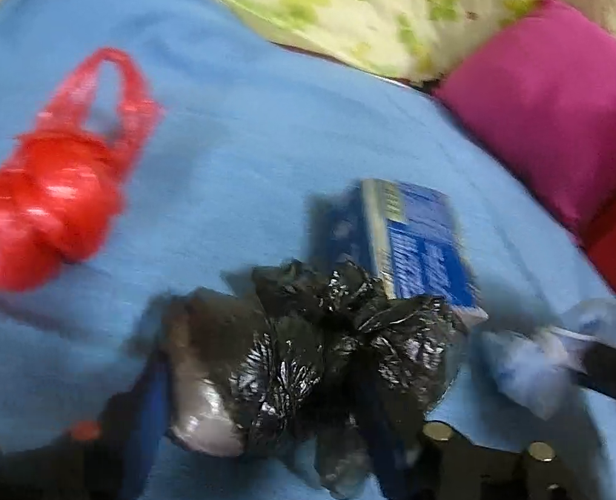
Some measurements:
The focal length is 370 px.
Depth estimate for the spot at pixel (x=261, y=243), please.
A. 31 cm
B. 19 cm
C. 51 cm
B

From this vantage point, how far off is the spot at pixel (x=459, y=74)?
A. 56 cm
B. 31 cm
A

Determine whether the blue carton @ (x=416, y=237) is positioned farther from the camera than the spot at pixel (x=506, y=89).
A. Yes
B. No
B

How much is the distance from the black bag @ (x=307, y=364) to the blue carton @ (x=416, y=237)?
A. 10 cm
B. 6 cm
A

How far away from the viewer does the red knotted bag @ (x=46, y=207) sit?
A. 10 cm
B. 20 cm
A

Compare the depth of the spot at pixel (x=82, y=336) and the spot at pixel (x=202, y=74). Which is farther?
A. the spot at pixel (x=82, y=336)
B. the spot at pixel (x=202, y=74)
B

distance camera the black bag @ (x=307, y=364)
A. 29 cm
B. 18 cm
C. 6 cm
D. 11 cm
D

